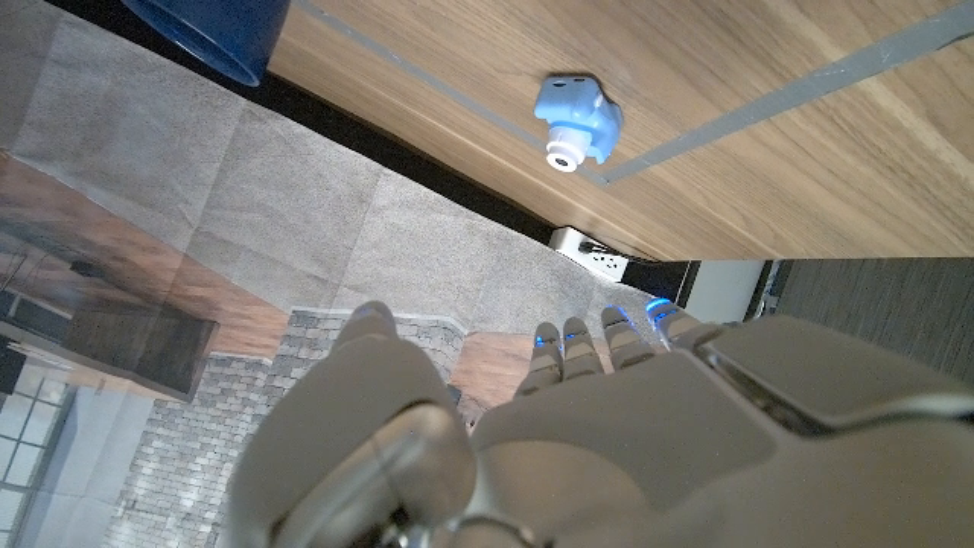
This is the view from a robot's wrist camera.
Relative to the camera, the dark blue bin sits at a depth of 9.0 inches.
